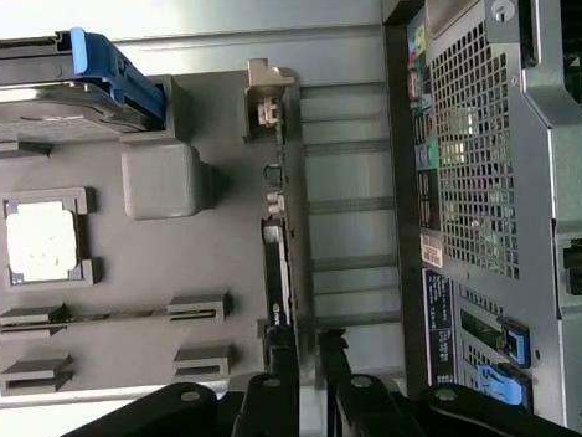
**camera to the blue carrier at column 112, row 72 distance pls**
around 18.1 centimeters

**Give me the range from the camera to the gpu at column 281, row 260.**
around 25.5 centimeters

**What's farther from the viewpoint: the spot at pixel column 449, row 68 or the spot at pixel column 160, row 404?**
the spot at pixel column 449, row 68

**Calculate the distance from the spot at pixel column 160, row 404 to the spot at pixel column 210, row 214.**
around 23.7 centimeters

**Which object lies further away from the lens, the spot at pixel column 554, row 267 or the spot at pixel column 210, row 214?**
the spot at pixel column 210, row 214

